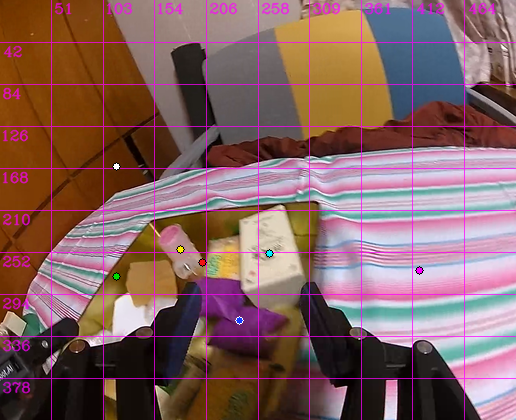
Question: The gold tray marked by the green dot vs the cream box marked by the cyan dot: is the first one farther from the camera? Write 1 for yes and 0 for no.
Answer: 1

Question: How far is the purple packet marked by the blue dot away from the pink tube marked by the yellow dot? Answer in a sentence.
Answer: Measured in 3D, the distance from the purple packet marked by the blue dot to the pink tube marked by the yellow dot is 12.8 cm.

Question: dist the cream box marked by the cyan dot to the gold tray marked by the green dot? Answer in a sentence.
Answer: Between the cream box marked by the cyan dot and the gold tray marked by the green dot, the distance is 23.4 cm.

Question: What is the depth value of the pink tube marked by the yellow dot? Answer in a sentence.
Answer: From the lens, the pink tube marked by the yellow dot is about 27.3 cm away.

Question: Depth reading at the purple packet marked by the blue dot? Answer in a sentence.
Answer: The camera sees the purple packet marked by the blue dot at a depth of 18.4 cm.

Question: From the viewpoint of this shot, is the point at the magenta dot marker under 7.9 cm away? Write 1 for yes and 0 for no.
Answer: 0

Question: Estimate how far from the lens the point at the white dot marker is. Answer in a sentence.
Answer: In camera coordinates, the point at the white dot marker has a depth of 102.3 cm.

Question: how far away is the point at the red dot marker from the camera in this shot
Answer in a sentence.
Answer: The point at the red dot marker is at a depth of 29.1 cm.

